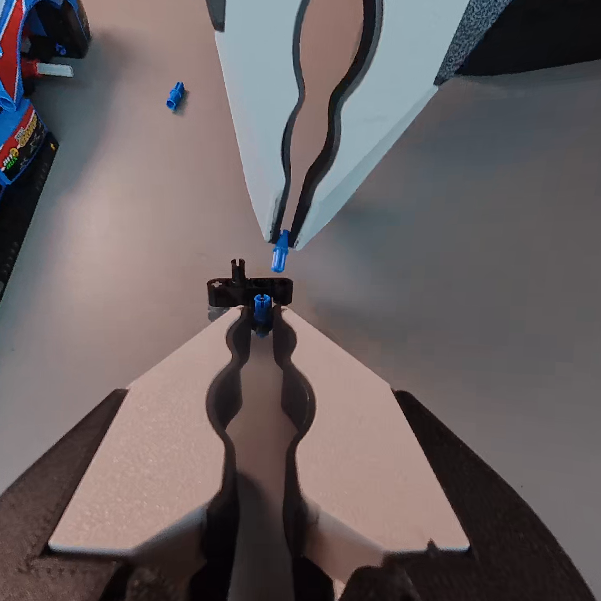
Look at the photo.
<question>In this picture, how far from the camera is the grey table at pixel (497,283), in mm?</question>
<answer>188mm</answer>
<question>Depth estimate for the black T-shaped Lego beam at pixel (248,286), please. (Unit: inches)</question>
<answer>6.1in</answer>
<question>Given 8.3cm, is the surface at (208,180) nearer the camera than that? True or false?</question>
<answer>false</answer>
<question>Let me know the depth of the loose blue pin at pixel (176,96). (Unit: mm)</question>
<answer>215mm</answer>
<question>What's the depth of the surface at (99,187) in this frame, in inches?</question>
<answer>7.7in</answer>
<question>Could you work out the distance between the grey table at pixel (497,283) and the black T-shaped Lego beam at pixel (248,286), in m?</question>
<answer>0.106m</answer>
